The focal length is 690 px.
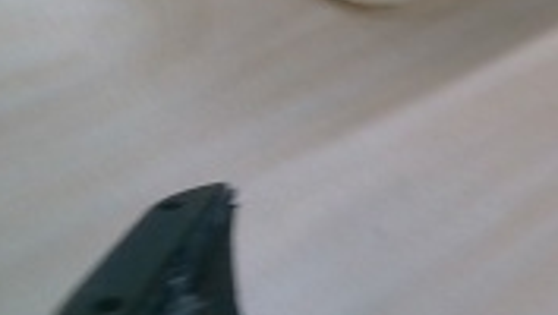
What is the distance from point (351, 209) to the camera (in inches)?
6.90

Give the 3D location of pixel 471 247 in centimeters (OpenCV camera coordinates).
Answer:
(5.1, 2.4, 17.4)

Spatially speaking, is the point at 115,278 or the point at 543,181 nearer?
the point at 115,278

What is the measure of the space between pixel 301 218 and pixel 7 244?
66 mm

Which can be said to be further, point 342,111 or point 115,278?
point 342,111

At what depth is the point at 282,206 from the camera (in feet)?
0.57

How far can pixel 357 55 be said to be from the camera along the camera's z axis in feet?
0.67

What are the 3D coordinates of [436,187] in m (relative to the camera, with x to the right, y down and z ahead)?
(0.043, 0.008, 0.183)

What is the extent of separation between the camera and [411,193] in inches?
7.10

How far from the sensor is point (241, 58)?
0.20 metres

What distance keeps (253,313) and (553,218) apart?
0.09 meters

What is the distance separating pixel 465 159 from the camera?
189 mm

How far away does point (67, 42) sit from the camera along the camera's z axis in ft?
0.63

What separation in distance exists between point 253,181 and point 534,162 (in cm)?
8.2

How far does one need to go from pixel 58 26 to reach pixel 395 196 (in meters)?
0.10

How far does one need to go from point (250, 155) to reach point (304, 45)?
1.68 inches

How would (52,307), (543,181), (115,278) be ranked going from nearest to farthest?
(115,278) < (52,307) < (543,181)

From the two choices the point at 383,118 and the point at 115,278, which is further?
the point at 383,118

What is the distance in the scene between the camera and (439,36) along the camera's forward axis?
0.21m

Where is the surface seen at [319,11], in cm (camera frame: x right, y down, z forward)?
(1.3, -4.5, 21.2)

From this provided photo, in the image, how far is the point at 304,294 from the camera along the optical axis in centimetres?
16.1

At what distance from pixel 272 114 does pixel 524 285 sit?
0.08 metres

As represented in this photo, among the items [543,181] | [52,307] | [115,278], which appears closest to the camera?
[115,278]
